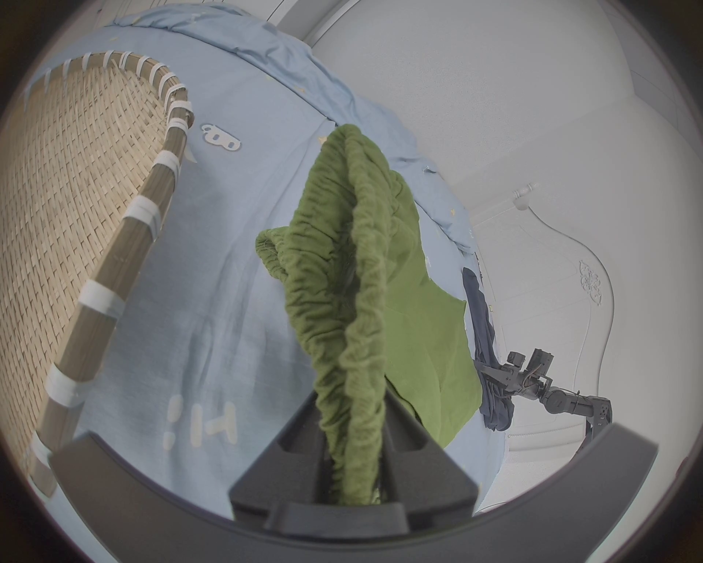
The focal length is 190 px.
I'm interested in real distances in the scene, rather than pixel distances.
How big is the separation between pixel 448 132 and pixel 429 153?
0.737 ft

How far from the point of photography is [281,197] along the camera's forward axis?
0.588 ft

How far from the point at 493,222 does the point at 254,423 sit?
4.649ft

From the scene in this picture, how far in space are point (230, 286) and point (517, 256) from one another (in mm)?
1240

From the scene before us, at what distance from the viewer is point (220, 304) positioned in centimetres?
11.1

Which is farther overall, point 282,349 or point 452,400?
point 452,400

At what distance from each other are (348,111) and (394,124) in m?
0.254

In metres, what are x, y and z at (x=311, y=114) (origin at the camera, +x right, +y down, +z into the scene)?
(-0.077, -0.326, 0.292)

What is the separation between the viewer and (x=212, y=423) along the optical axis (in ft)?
0.265

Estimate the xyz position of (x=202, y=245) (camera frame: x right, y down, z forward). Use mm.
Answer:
(-106, -26, 113)

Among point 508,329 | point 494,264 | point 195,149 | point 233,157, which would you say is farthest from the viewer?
point 494,264

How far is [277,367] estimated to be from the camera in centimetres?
12.5

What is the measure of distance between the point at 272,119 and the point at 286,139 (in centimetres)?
4.7

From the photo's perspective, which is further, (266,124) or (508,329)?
(508,329)

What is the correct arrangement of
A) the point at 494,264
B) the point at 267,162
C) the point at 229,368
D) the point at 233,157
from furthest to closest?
the point at 494,264, the point at 267,162, the point at 233,157, the point at 229,368

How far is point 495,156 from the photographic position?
3.803 feet

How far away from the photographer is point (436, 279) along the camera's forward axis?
0.409 meters

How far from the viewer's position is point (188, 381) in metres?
0.081

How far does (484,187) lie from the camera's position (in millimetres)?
1204

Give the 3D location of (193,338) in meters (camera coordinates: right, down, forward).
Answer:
(-0.096, 0.034, 0.092)

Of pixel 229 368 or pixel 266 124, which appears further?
pixel 266 124

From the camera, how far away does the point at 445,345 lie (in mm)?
273

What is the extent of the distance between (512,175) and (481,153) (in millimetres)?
327
